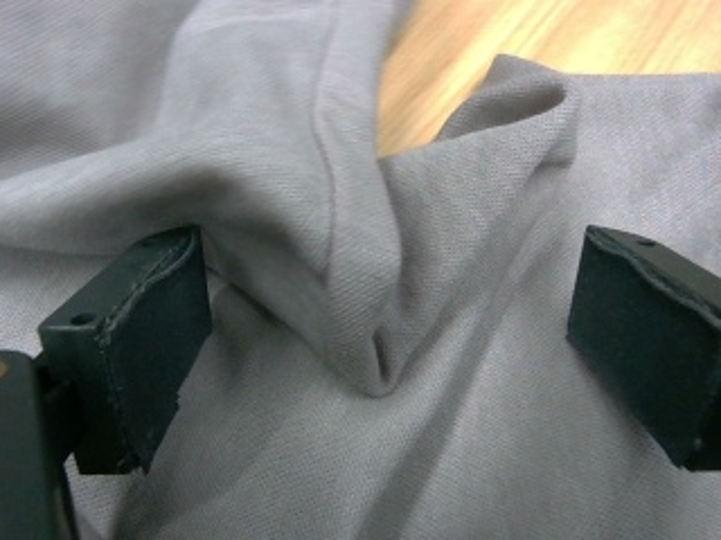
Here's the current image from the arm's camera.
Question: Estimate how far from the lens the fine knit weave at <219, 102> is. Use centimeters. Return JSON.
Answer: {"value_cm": 11.3}

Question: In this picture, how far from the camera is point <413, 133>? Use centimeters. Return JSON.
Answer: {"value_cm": 11.7}

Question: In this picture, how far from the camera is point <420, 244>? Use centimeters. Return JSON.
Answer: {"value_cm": 10.8}

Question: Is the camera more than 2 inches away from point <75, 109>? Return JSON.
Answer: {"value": true}

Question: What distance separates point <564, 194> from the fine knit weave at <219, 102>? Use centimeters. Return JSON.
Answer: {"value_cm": 8.6}

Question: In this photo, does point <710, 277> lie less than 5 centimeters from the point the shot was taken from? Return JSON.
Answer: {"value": false}

